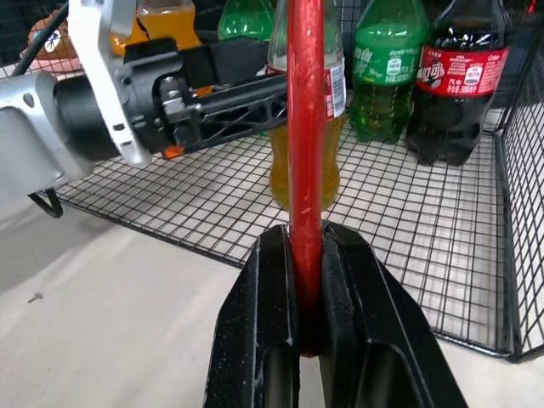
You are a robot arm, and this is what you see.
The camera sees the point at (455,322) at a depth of 19.5 centimetres.
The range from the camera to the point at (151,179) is 33.0 centimetres.
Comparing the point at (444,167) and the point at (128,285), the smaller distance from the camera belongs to the point at (128,285).
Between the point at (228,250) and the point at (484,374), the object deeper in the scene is the point at (228,250).
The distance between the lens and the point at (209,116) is 17.1 centimetres.
